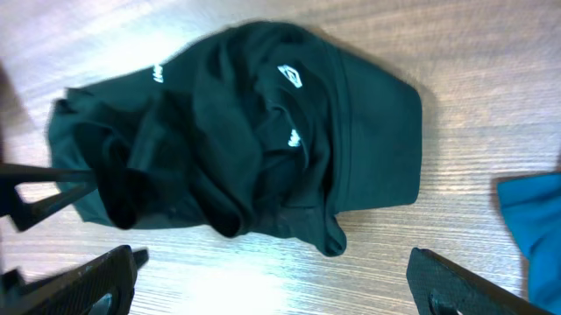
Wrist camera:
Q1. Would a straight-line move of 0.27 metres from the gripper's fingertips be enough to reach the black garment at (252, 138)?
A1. Yes.

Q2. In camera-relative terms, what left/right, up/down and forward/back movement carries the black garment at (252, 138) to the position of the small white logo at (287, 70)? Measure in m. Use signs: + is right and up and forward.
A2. (0.027, 0.049, -0.017)

